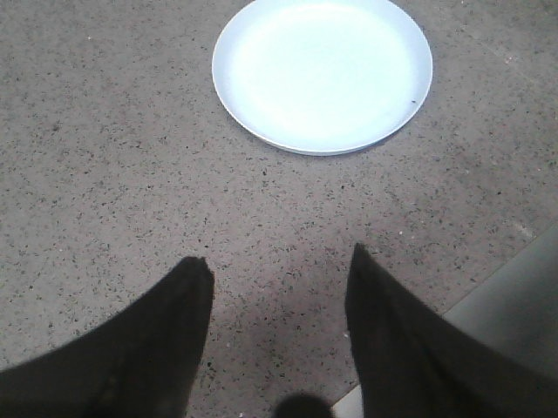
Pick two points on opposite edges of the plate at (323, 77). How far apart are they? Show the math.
Real size ≈ 18.0 cm
Edges: (213, 77), (432, 77)
Size in pixels = 432 - 213 = 219 px
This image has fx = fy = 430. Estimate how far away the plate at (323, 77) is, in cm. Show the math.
Distance from the camera = focal length * real size / size in pixels = 430 * 18.0 / 219 = 35.3 cm
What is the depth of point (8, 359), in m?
0.28
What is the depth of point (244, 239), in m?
0.31
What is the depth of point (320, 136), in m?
0.34
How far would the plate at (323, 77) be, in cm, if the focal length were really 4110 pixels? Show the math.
Distance from the camera = focal length * real size / size in pixels = 4110 * 18.0 / 219 = 337.8 cm
